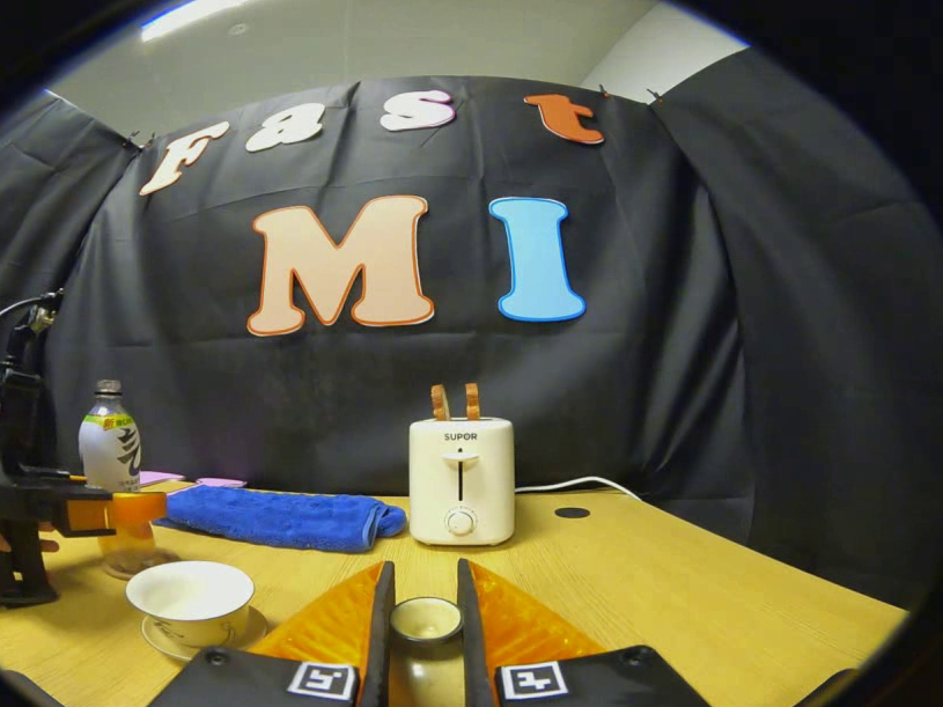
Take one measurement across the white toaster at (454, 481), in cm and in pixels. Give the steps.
Actual size ≈ 12.3 cm
Opposite edges: (410, 481), (513, 481)
Size in the image = 513 - 410 = 103 px
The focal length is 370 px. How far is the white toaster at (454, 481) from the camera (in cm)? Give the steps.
Distance = focal length × actual size / size in the image = 370 × 12.3 / 103 = 44.2 cm
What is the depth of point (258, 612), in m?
0.237
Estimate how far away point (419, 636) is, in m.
0.101
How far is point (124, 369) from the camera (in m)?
0.728
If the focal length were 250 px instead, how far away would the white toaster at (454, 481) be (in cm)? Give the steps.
Distance = focal length × actual size / size in the image = 250 × 12.3 / 103 = 29.9 cm
